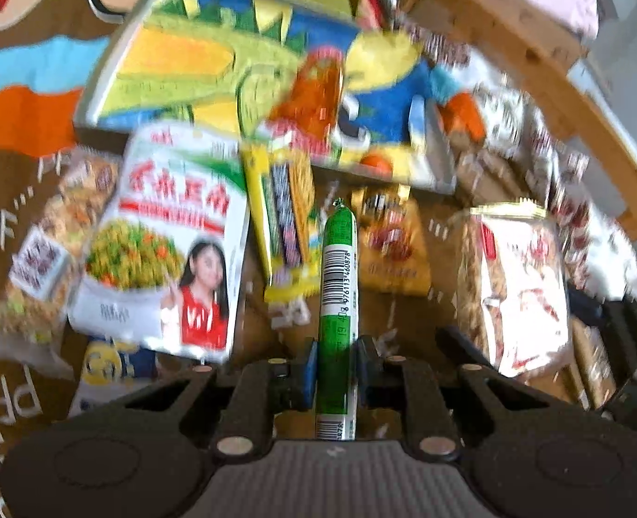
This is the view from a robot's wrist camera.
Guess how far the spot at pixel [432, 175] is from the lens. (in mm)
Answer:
about 351 mm
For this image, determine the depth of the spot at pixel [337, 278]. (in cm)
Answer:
about 15.1 cm
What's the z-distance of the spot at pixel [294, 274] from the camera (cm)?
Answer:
about 22.5 cm
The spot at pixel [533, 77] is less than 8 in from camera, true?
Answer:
no
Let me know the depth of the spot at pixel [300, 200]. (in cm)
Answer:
about 24.0 cm
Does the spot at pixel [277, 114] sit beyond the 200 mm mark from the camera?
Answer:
yes
